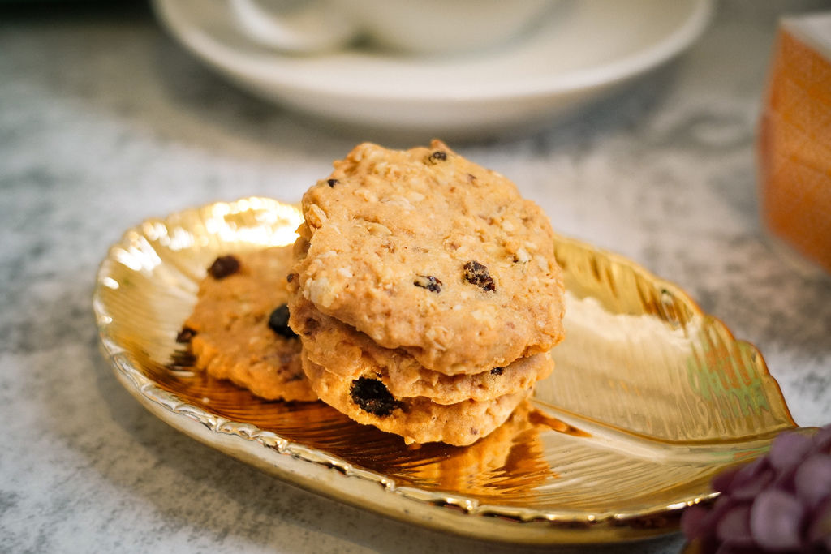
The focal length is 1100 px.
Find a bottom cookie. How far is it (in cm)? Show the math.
Position in the image: (411, 410)
Edges: (312, 388), (500, 424)
Size in the image = sqrt((500 - 312)**2 + (424 - 388)**2) = 191 px
True size ~ 4.4 cm
Depth = focal length * true size / size in the image = 1100 * 4.4 / 191 = 25.3 cm
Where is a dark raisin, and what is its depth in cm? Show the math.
Position in the image: (372, 396)
Edges: (352, 384), (393, 410)
Size in the image = sqrt((393 - 352)**2 + (410 - 384)**2) = 49 px
True size ~ 1.1 cm
Depth = focal length * true size / size in the image = 1100 * 1.1 / 49 = 24.7 cm
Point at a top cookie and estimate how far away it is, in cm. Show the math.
Position in the image: (432, 257)
Edges: (305, 198), (561, 324)
Size in the image = sqrt((561 - 305)**2 + (324 - 198)**2) = 285 px
True size ~ 6.5 cm
Depth = focal length * true size / size in the image = 1100 * 6.5 / 285 = 25.1 cm
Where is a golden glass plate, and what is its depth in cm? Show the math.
Position in the image: (508, 482)
Edges: (104, 337), (767, 447)
Size in the image = sqrt((767 - 104)**2 + (447 - 337)**2) = 672 px
True size ~ 16.1 cm
Depth = focal length * true size / size in the image = 1100 * 16.1 / 672 = 26.4 cm
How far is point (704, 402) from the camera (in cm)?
26.7
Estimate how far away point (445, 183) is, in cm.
27.3
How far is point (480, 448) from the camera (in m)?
0.259
